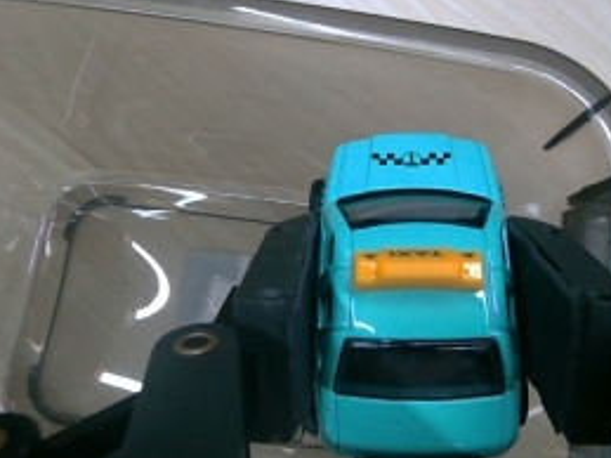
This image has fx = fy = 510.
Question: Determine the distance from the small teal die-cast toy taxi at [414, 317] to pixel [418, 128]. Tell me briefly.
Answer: Straight line: 20.1 cm.

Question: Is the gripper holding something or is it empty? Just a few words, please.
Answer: Holding a toy car

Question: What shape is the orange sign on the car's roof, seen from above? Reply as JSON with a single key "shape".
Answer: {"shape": "elongated rectangle"}

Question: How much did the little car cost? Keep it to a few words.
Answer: Can't tell from the photo

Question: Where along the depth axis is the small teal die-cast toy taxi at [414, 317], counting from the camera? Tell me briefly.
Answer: Looks like 7.3 cm.

